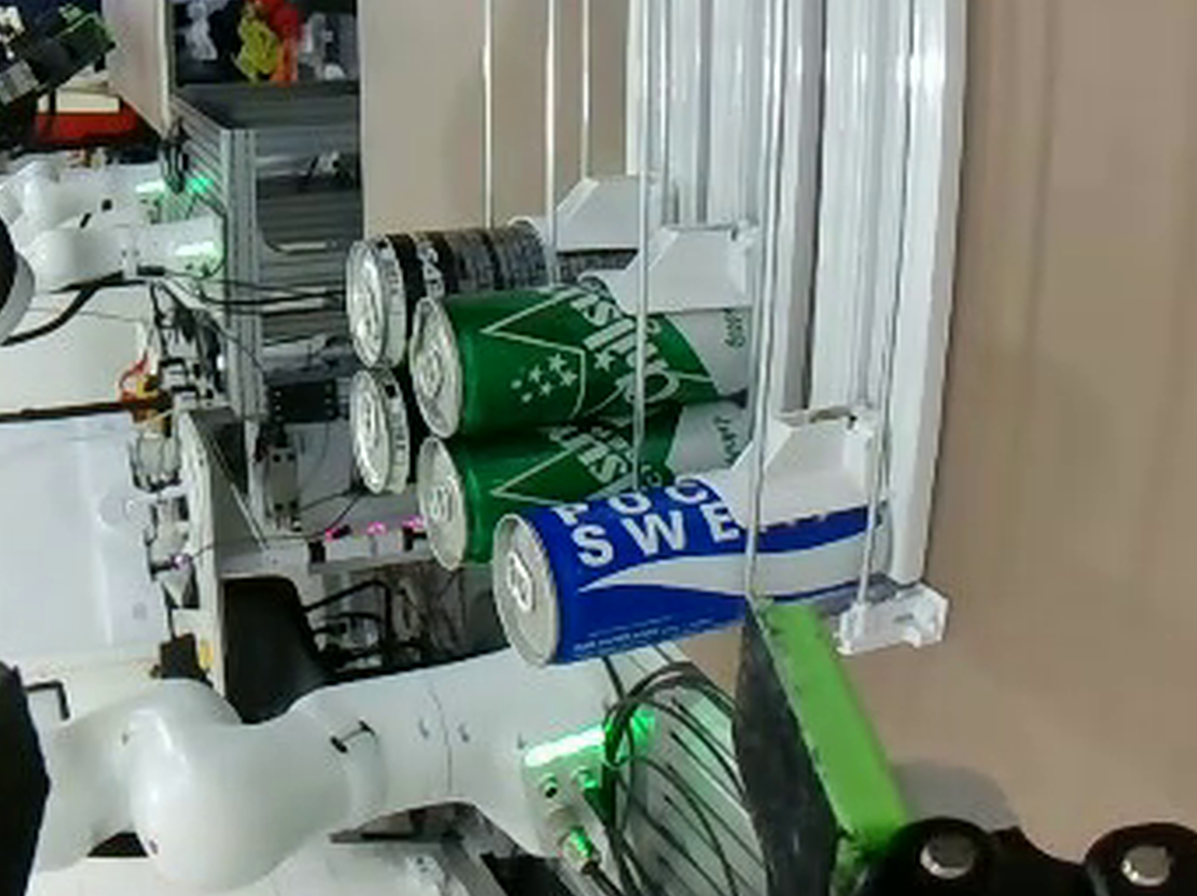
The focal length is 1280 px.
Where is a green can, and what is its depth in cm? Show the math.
Pixel: (502, 358)
Endpoints: (574, 286), (589, 418)
Size in pixels = sqrt((589 - 574)^2 + (418 - 286)^2) = 133 px
Actual size ≈ 5.0 cm
Distance = focal length * actual size / size in pixels = 1280 * 5.0 / 133 = 48.1 cm
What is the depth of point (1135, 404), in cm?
32.8
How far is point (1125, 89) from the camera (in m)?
0.319
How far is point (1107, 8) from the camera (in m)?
0.321
